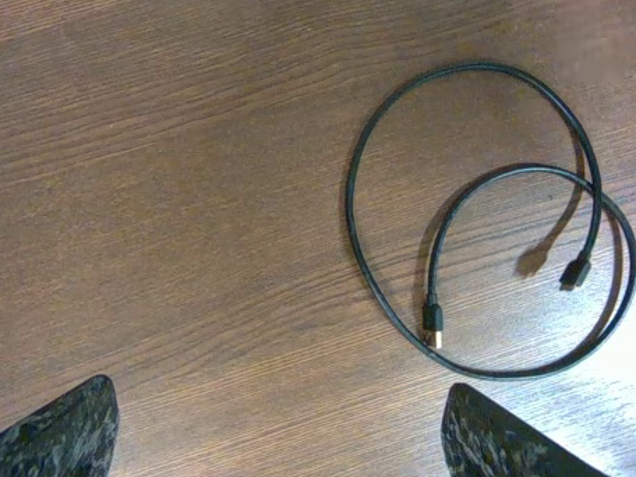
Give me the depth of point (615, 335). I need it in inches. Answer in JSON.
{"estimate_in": 14.5}
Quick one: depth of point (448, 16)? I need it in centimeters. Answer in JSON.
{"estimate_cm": 35.8}
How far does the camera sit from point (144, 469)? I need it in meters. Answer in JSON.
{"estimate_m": 0.322}
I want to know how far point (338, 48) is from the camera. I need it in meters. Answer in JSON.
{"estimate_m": 0.347}
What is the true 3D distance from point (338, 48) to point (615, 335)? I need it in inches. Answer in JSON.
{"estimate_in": 12.3}
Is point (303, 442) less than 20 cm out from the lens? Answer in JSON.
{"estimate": false}
